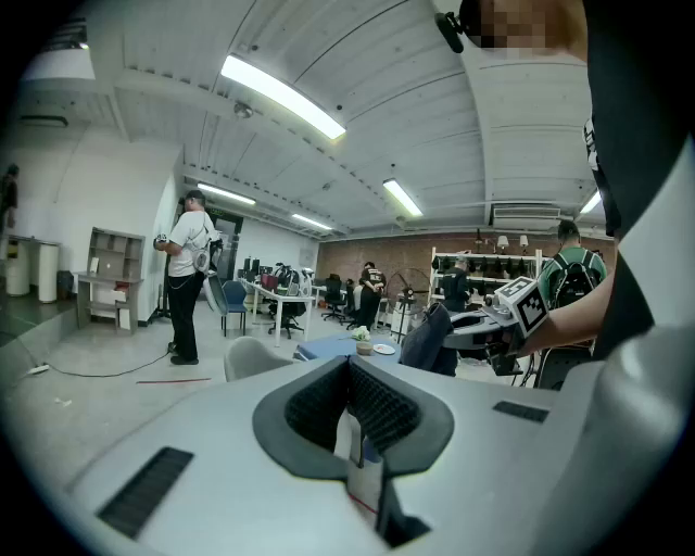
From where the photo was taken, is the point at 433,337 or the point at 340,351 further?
the point at 340,351

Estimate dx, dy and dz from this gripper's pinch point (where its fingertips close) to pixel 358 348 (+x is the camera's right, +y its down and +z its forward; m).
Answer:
(0.068, 0.430, 0.922)

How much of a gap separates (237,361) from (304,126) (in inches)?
101.69

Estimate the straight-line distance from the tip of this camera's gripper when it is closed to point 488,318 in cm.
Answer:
27.9

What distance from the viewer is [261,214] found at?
4813mm

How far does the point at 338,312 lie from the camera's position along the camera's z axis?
195.35 inches

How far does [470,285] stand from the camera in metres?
2.819

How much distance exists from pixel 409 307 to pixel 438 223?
94.67 inches

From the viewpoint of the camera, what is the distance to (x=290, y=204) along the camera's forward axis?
13.216 feet

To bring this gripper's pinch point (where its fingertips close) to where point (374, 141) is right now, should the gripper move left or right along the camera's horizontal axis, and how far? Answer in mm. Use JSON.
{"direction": "right", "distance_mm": 361}

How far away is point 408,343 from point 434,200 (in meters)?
3.742

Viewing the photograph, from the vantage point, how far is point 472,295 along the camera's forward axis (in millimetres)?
2745

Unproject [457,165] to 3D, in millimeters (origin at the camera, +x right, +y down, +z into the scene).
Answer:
(1688, -1685, 1954)

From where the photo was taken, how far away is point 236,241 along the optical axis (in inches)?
186.76

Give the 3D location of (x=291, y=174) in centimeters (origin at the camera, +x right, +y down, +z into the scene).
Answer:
(-109.3, -198.5, 282.9)

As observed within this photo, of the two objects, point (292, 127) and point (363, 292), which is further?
point (363, 292)

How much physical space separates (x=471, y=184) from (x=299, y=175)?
3.206m

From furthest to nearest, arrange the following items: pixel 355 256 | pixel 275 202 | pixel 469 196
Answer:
pixel 355 256 > pixel 275 202 > pixel 469 196

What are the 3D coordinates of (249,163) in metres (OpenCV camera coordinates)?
(-1.819, -2.080, 2.425)

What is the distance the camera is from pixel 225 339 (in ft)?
6.877

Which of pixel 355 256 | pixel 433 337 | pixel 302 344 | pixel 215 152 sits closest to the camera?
pixel 433 337

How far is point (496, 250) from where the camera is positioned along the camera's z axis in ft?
8.642

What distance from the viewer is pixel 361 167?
2501mm

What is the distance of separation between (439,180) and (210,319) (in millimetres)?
5045

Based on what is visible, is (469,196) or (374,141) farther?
(469,196)

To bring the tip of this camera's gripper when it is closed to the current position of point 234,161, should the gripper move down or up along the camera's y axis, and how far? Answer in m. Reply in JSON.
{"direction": "up", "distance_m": 2.164}

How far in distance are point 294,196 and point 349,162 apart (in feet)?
6.148
